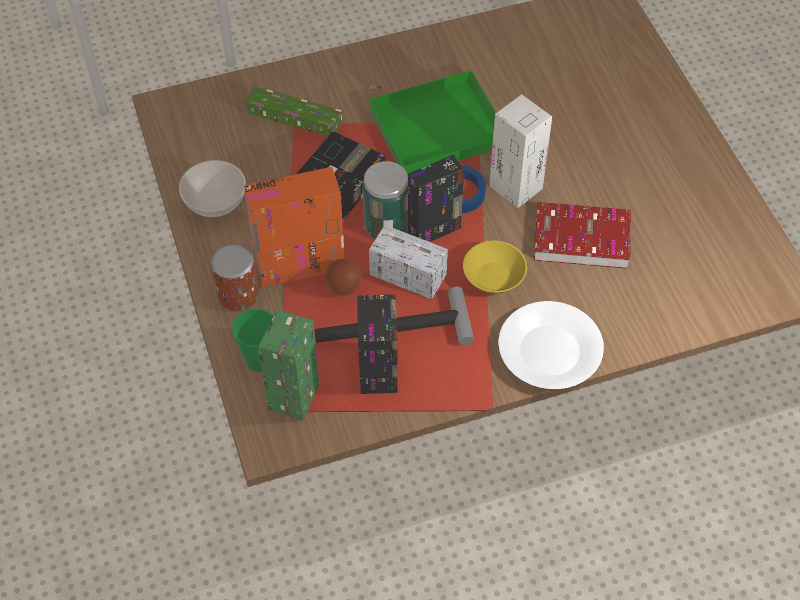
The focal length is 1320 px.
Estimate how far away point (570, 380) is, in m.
2.282
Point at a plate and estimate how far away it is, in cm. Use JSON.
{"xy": [551, 345], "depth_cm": 233.8}
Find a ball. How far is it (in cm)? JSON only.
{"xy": [343, 277], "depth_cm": 235.2}
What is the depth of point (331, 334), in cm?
232.7
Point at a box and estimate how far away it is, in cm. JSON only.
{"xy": [408, 261], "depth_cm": 234.8}
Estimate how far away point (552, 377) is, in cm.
229.7
